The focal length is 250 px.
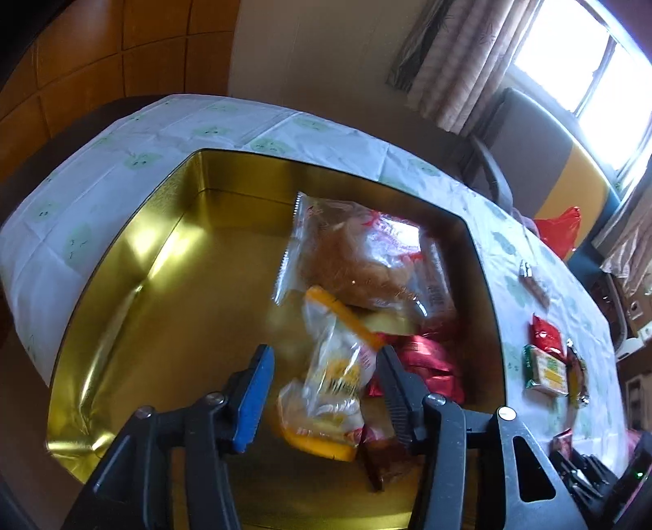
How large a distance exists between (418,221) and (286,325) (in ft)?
0.523

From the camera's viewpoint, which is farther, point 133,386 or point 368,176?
point 368,176

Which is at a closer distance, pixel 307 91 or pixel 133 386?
pixel 133 386

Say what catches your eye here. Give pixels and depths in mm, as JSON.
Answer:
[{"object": "gold tin", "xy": [163, 260], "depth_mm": 181}]

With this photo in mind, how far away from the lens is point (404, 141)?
3.724ft

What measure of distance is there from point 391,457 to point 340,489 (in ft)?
0.138

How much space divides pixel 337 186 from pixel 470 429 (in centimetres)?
21.1

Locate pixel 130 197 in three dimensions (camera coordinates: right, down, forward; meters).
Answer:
(-0.221, -0.099, 0.210)

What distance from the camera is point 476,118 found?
2.556ft

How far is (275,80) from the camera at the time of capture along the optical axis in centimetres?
107.1

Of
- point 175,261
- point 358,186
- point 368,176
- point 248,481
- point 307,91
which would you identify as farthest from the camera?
point 307,91

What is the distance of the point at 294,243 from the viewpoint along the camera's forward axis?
0.605 feet

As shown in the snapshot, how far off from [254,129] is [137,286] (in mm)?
300

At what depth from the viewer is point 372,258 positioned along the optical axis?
16.6 cm

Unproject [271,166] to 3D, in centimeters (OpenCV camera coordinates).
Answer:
(-4.8, -10.8, 20.8)

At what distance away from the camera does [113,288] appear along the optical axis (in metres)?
0.130

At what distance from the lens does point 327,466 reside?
5.19 inches

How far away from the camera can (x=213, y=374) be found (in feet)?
0.485
